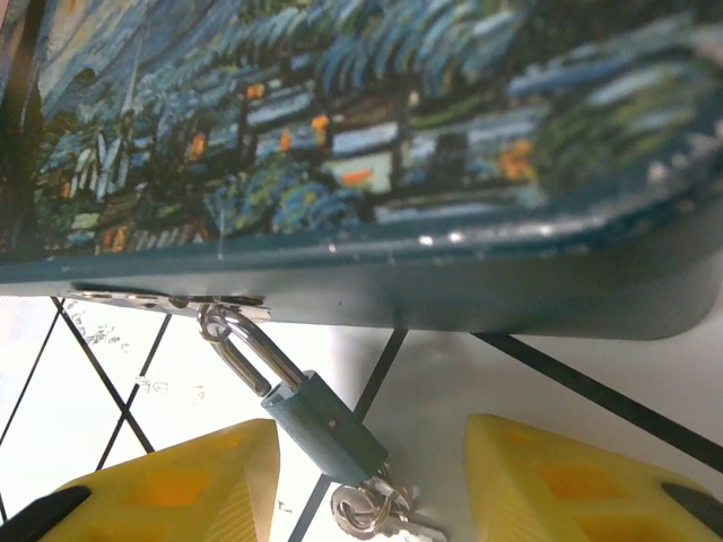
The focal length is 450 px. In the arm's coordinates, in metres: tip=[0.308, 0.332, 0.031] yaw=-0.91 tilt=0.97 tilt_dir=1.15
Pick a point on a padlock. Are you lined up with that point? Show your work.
Padlock: at (325, 435)
Where the gripper would land, going straight down: (371, 440)
Error right in the image ≈ -0.005 m
Error up in the image ≈ 0.001 m
Image right, in the arm's axes = (cos(yaw), sin(yaw)) = (cos(-0.91), sin(-0.91)) = (0.614, -0.790)
Image up, in the arm's axes = (-sin(yaw), cos(yaw)) = (0.790, 0.614)
Move = error right × image right + error up × image up = -0.005 × (0.614, -0.790) + 0.001 × (0.790, 0.614) = (-0.002, 0.005) m
Target = tip + move = (0.308, 0.332) + (-0.002, 0.005) = (0.306, 0.337) m
Distance to move = √((-0.002)² + 0.005²) = 0.005 m
Lined up (within 0.02 m)? 0.005 < 0.02, so yes
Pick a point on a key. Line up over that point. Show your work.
Key: at (390, 522)
Where the gripper would land, going straight down: (371, 440)
Error right in the image ≈ -0.008 m, ignoring height (the point only appears right of the landing spot because of the viewpoint)
Error up in the image ≈ -0.019 m
Image right, in the arm's axes = (cos(yaw), sin(yaw)) = (cos(-0.91), sin(-0.91)) = (0.614, -0.790)
Image up, in the arm's axes = (-sin(yaw), cos(yaw)) = (0.790, 0.614)
Move = error right × image right + error up × image up = -0.008 × (0.614, -0.790) + (-0.019) × (0.790, 0.614) = (-0.020, -0.005) m
Target = tip + move = (0.308, 0.332) + (-0.020, -0.005) = (0.288, 0.327) m
Distance to move = √((-0.020)² + (-0.005)²) = 0.021 m
Already lined up (within 0.02 m)? 0.021 ≥ 0.02, so no
